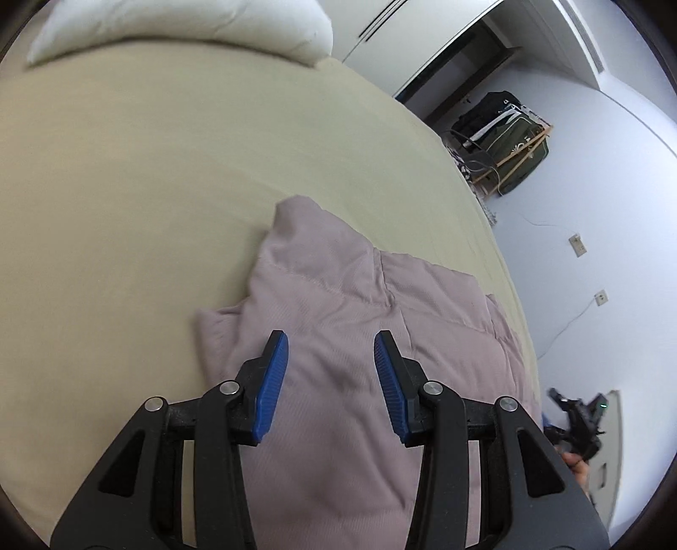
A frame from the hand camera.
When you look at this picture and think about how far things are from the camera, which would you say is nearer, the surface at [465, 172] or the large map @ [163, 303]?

I'd need a view that shows the large map, and this one doesn't.

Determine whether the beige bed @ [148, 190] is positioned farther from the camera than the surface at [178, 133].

no

